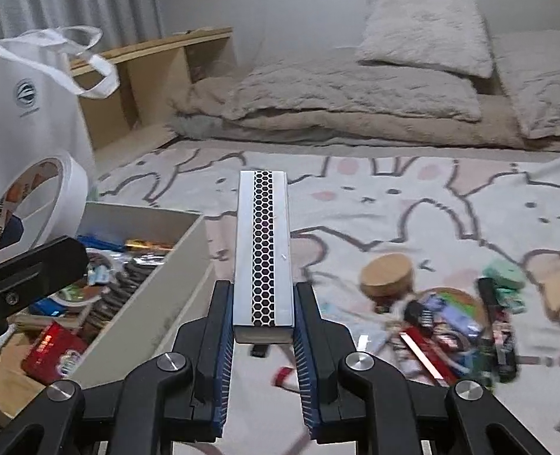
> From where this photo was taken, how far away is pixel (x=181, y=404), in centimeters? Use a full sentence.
Measured from the camera, pixel (x=181, y=404) is 6.8 centimeters away.
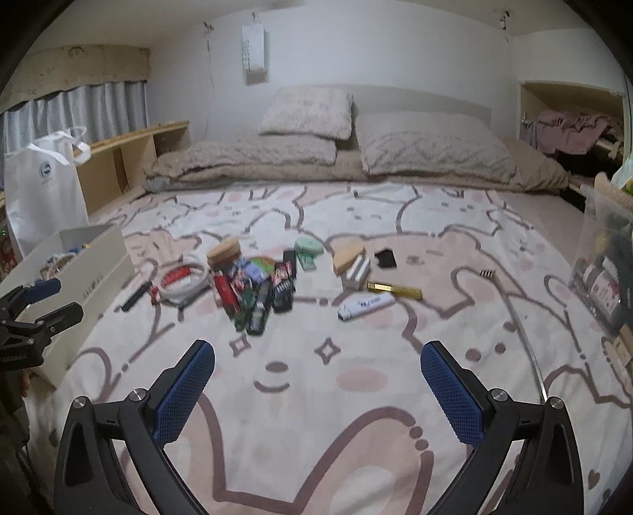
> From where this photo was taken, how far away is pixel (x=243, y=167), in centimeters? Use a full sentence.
Measured from the camera, pixel (x=243, y=167) is 82.1 centimeters away.
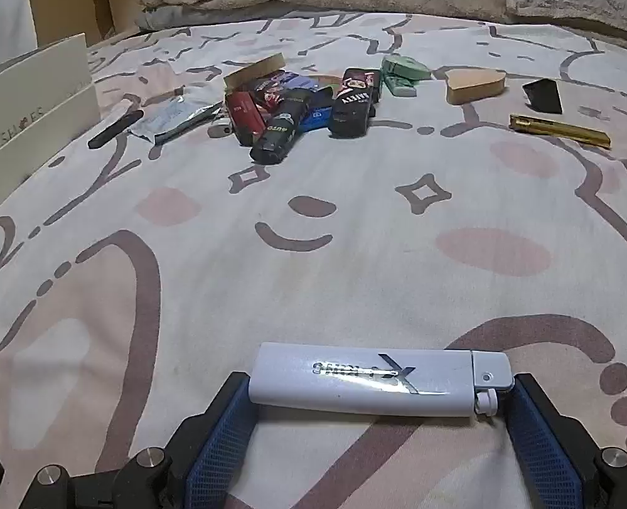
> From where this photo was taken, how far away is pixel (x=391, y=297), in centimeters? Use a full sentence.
Measured from the camera, pixel (x=391, y=297) is 13.8 centimeters away.
